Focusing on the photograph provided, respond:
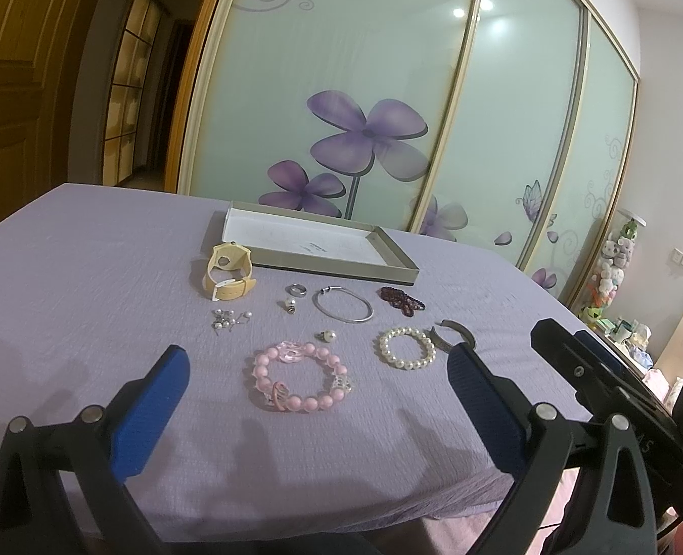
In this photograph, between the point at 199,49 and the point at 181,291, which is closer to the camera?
the point at 181,291

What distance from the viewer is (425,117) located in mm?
949

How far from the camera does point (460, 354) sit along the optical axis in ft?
0.348

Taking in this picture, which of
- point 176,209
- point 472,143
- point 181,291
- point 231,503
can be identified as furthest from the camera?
point 472,143

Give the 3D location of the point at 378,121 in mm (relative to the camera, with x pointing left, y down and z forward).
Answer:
(-128, -504, 917)

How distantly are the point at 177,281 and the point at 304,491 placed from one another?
0.260 meters

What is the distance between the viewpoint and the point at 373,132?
0.932 metres

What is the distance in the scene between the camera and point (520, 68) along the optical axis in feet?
3.094

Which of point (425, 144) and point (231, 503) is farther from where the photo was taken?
point (425, 144)

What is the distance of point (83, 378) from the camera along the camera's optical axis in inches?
6.55

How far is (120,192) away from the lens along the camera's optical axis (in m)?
0.492

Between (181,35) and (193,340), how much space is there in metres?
3.997

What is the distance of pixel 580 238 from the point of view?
1.577m

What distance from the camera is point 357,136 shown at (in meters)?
0.926

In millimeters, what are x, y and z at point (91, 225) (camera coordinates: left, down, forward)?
(376, -74, 352)

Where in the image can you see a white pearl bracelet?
(407, 348)

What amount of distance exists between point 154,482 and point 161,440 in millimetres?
33

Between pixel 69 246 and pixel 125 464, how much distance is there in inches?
15.47
